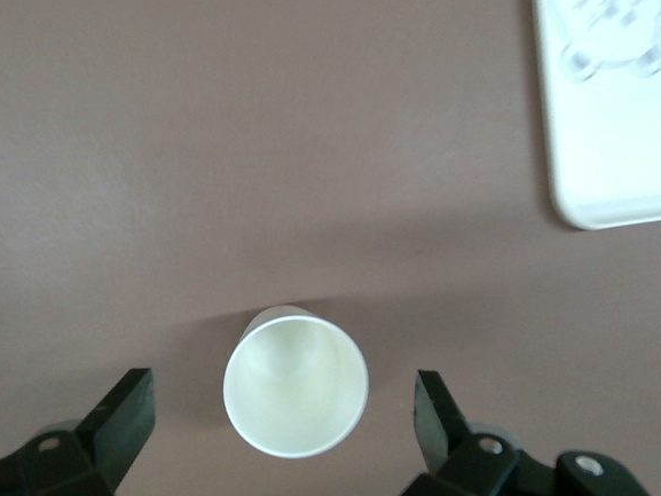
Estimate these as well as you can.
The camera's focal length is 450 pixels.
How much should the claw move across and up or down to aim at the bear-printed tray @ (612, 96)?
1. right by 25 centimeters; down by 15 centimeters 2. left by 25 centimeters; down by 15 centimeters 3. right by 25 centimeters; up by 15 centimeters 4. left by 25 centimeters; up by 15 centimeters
3. right by 25 centimeters; up by 15 centimeters
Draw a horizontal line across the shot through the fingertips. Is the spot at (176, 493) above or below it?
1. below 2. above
1. below
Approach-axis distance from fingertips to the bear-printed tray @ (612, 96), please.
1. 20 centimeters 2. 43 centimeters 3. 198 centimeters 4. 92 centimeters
1. 20 centimeters
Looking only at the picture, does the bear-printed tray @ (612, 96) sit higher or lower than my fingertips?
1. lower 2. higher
2. higher
